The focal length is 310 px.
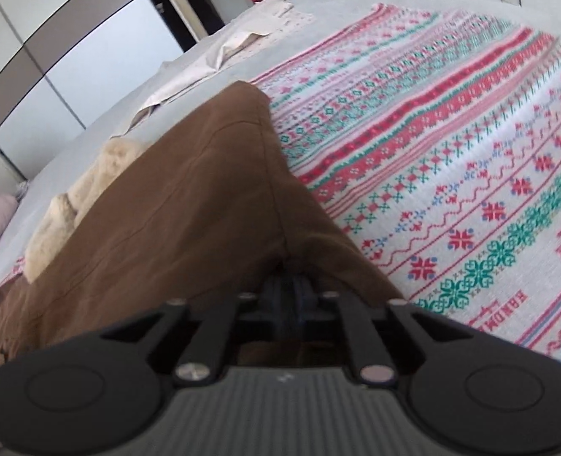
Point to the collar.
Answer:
[82,198]

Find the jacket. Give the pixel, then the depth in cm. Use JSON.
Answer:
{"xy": [196, 198], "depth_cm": 20.3}

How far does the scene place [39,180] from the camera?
102.0 centimetres

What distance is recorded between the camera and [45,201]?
27.31 inches

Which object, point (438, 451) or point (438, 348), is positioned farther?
point (438, 348)

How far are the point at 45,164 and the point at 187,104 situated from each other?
199.5 centimetres

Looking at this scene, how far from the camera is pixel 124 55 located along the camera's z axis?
154.1 centimetres

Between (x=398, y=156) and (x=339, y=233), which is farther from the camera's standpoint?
(x=398, y=156)

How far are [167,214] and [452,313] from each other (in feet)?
0.643

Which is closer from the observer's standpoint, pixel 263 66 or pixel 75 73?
pixel 263 66

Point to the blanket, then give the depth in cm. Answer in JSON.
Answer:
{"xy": [470, 155], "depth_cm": 17.1}

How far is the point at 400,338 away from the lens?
76 millimetres

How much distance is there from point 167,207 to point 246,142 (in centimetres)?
7.7

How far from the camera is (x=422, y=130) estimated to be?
205mm

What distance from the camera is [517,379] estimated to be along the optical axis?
46 mm

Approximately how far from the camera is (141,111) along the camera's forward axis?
1.994 feet

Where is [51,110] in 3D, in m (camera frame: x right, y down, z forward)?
(-1.538, -0.757, 1.579)

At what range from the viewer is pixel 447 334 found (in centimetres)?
7.2

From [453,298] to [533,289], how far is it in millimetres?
41

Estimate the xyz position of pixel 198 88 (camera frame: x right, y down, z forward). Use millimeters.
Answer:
(-166, -277, 570)
